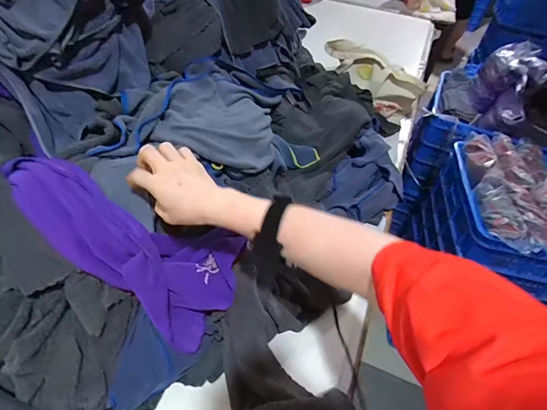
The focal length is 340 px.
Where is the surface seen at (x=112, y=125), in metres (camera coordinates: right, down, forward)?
(-0.270, -0.133, 0.569)

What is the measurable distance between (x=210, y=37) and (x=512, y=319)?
0.714 m

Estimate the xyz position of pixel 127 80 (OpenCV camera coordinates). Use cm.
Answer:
(-27.0, -23.1, 62.9)

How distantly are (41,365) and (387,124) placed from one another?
0.940 meters

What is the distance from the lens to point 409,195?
4.661ft

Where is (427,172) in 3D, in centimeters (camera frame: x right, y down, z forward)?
(59.3, -12.6, 131.2)

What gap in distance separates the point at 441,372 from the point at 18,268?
0.512 metres

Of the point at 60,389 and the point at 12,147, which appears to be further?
the point at 12,147

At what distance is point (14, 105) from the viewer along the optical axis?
61.1cm

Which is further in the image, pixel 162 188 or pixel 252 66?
pixel 252 66

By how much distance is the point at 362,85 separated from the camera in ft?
3.345

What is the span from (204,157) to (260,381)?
36.9 cm

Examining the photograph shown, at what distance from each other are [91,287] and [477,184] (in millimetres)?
911

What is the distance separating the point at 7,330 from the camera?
429 millimetres

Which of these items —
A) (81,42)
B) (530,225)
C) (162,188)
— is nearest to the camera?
(162,188)

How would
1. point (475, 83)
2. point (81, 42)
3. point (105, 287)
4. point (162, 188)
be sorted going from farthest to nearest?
point (475, 83) > point (81, 42) > point (105, 287) > point (162, 188)

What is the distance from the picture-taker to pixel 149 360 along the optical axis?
0.475 metres

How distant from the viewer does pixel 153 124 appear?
615 mm

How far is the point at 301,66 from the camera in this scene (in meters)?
1.055

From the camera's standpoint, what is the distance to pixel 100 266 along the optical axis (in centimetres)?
44.0

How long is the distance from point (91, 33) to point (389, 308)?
63.3 cm

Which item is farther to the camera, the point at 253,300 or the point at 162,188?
the point at 253,300

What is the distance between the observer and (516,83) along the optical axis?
109.2cm
